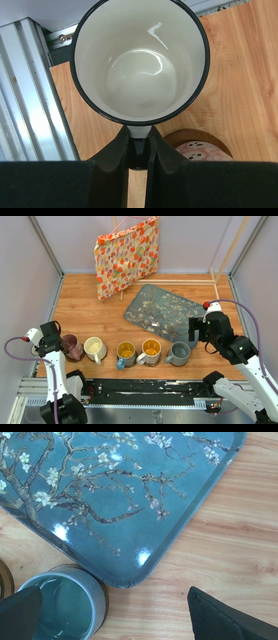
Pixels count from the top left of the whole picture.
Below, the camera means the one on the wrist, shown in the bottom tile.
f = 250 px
**Question:** The brown coaster located at 5,574: how far in front of the fingers, along the direction the hand points?
[A] 0.131m
[B] 0.088m
**Answer:** A

**Question:** Along the approach axis only, how far from the fingertips to the grey cup located at 63,613?
[A] 0.161m
[B] 0.085m
**Answer:** B

**Question:** The brown coaster located at 5,574, left or right of the fingertips, and how much?
[A] right: 0.158m
[B] left: 0.158m
**Answer:** B

**Question:** The grey cup located at 63,613 sits on which side of the fingers, left or right?
[A] right
[B] left
**Answer:** B

